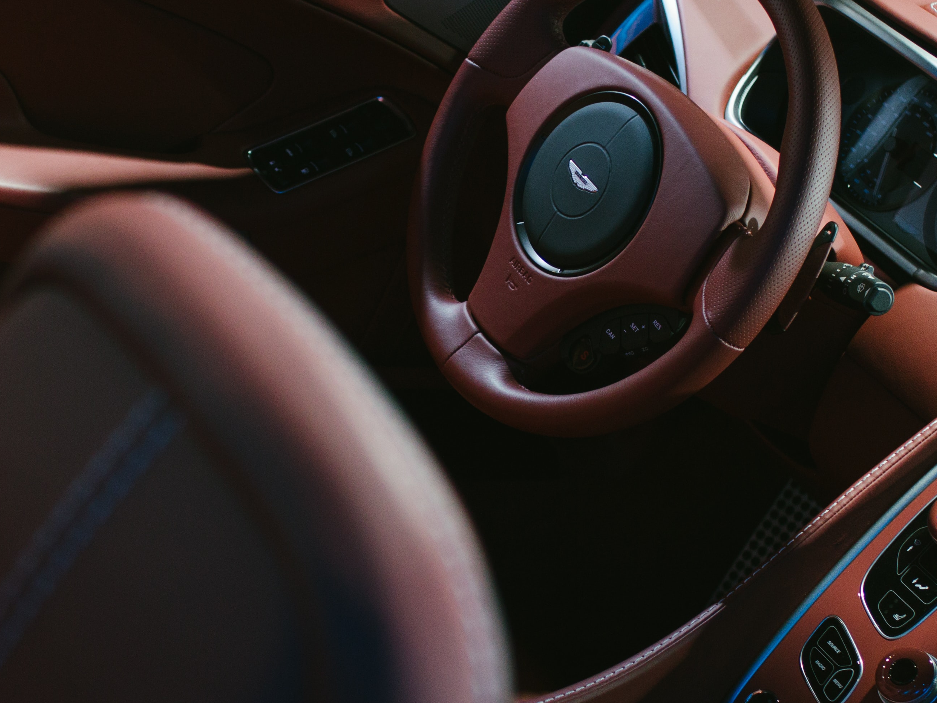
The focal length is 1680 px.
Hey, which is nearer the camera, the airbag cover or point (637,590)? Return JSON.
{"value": "airbag cover"}
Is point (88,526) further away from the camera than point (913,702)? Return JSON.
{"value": false}
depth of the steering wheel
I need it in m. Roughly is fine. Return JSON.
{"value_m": 1.2}
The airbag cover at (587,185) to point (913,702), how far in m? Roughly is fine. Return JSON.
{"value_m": 0.4}
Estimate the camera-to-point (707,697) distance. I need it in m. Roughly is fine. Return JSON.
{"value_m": 1.2}
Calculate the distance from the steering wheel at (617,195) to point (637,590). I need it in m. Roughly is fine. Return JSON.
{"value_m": 0.5}
